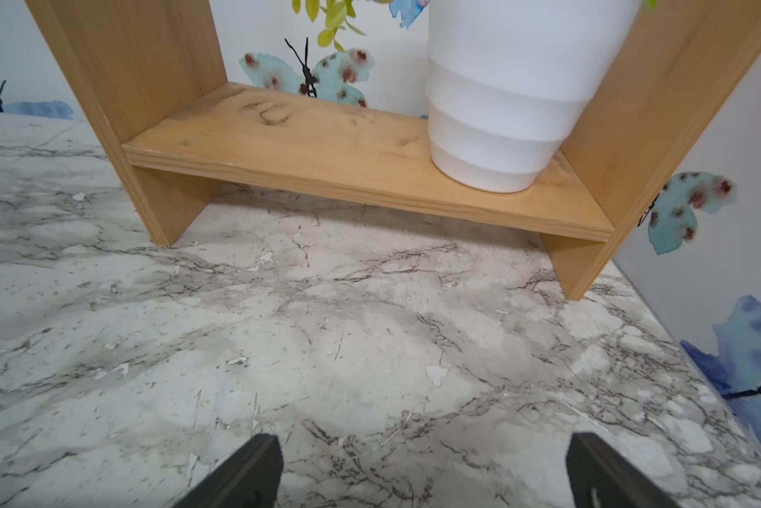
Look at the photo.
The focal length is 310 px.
<question>how much to nudge the hand left or right for the white plant pot at pixel (521, 56)
Measure in inches.</question>
<answer>right by 2.3 inches</answer>
<question>What's the range from the camera to the white plant pot at pixel (521, 56) in inches?</question>
<answer>7.0 inches</answer>
